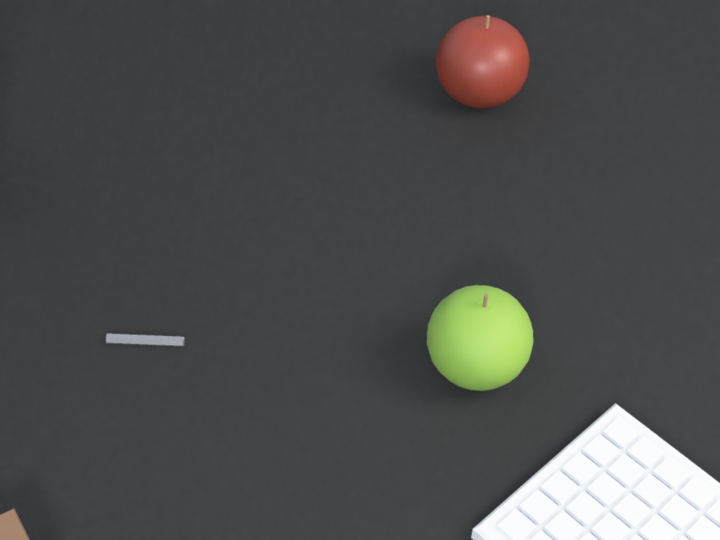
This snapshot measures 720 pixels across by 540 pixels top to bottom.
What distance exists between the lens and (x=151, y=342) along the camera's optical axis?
2.584ft

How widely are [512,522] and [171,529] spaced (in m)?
0.196

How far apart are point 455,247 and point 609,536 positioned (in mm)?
249

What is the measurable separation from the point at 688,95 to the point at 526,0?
0.563 ft

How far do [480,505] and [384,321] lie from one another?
0.491 feet

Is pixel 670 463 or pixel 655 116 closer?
pixel 670 463

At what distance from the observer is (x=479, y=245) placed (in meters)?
0.858

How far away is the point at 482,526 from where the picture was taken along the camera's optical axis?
27.22 inches

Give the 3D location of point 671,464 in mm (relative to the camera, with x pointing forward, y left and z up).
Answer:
(719, -184, -115)

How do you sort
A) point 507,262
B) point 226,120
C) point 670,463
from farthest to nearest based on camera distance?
point 226,120
point 507,262
point 670,463

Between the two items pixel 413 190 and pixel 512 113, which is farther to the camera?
pixel 512 113

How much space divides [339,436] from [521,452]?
11.2 cm

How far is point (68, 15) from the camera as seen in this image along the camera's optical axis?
3.366 feet

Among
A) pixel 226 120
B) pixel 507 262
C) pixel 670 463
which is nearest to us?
pixel 670 463

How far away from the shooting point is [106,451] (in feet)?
2.415

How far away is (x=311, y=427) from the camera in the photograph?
751mm

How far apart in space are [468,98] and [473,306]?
24.4cm

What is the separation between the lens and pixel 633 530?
2.271ft

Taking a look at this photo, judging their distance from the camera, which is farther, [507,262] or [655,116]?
[655,116]

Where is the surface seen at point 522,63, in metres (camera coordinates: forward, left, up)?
(0.921, -0.124, 0.157)

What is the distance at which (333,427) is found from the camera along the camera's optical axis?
0.751m

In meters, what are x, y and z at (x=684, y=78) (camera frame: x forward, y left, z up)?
(0.988, -0.264, 0.156)

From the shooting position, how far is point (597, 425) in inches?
29.15
